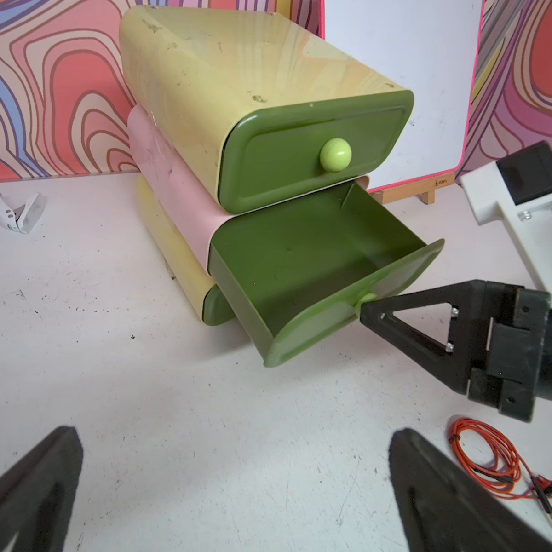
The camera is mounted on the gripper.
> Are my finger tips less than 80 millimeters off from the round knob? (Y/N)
N.
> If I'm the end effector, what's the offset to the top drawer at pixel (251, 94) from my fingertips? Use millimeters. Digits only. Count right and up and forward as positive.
(6, 93, 161)
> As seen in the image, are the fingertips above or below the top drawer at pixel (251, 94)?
Below.
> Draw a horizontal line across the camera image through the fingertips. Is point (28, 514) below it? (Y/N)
Y.
